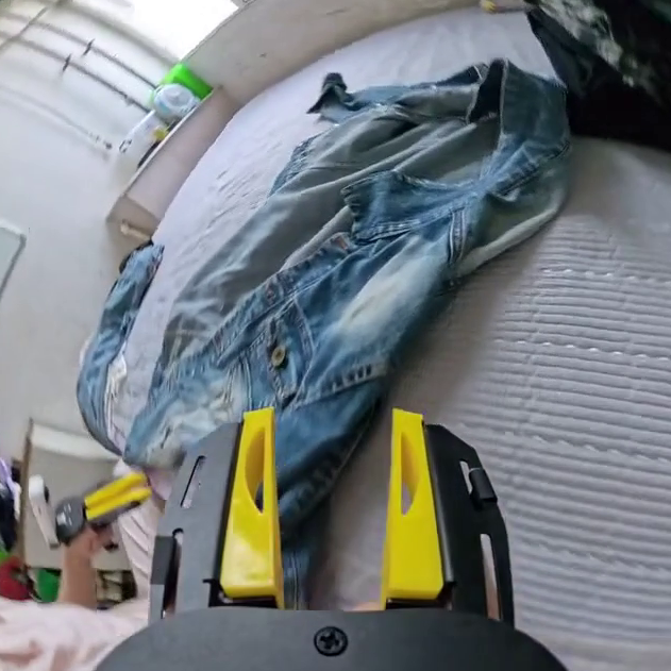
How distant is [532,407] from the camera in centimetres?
16.6

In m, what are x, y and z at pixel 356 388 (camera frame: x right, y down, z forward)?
(0.016, 0.039, 0.222)

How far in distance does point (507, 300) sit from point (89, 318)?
188.7cm

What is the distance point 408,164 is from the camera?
1.061 feet

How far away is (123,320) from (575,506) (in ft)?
3.62

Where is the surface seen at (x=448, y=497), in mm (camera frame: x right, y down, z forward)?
(32, 43, 70)

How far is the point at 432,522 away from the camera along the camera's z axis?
63mm

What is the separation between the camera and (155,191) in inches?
54.39

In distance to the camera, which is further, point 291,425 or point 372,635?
point 291,425

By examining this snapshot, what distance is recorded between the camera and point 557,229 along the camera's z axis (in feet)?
0.70

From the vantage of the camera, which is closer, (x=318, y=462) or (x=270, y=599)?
(x=270, y=599)

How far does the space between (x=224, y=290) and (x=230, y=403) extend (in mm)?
194

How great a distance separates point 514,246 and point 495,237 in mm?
18

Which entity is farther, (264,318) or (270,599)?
(264,318)

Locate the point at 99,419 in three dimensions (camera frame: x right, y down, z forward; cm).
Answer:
(-71.1, 20.7, 70.4)

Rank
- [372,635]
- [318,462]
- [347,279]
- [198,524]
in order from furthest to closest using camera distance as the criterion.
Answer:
[347,279] > [318,462] > [198,524] > [372,635]

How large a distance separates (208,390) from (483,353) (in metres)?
0.32

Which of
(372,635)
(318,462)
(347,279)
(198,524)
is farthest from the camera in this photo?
(347,279)

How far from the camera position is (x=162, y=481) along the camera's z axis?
0.38m

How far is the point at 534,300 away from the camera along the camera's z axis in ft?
0.66

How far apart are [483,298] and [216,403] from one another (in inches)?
12.23

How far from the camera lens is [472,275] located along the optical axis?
237 millimetres

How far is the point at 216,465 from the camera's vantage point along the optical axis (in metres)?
0.08
